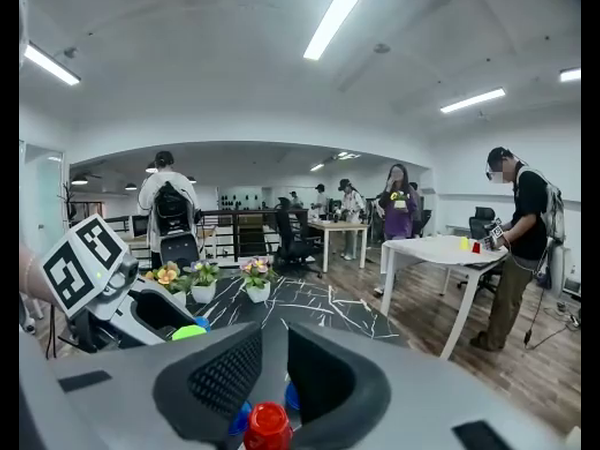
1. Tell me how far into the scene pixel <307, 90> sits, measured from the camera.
2.62 m
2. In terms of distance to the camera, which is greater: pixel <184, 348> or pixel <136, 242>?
pixel <136, 242>
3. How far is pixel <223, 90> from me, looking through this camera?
2.15 m
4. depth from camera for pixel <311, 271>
2.61 m
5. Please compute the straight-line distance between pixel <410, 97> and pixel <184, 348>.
4.52 m
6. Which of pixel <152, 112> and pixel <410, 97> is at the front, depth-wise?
pixel <152, 112>
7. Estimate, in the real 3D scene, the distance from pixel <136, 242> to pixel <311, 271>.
2.34 m
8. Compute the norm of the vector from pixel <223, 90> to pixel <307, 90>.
1.38 m
